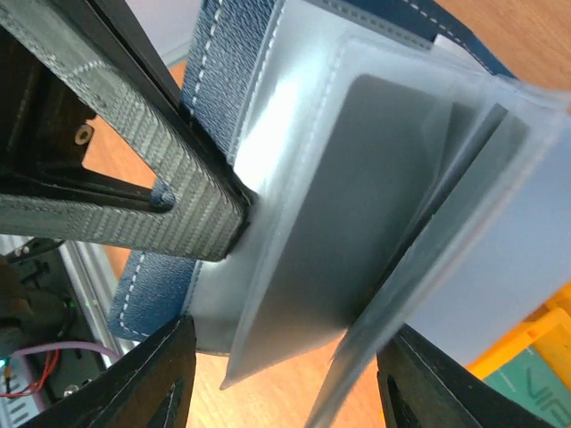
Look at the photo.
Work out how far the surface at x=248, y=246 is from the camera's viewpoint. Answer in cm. 7.9 centimetres
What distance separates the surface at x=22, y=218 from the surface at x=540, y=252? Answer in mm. 143 millimetres
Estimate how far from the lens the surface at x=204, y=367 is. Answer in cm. 37.9 centimetres
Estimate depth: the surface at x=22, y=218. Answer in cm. 7.4 centimetres
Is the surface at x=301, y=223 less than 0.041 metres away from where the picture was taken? no
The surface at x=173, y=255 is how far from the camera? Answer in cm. 8.0 centimetres
